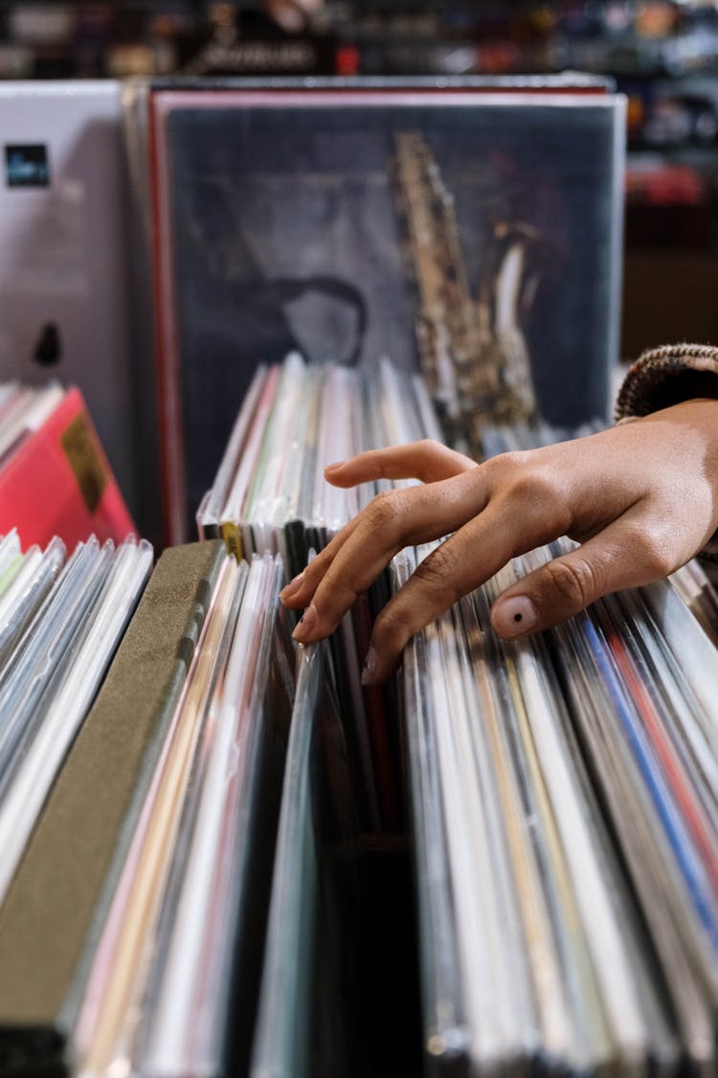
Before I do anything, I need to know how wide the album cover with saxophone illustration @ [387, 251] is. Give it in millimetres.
310
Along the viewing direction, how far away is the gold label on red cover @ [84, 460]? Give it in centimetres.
94.9
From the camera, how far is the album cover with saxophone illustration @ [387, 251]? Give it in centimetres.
102.3
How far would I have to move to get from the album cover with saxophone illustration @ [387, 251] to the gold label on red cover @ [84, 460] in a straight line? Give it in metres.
0.250
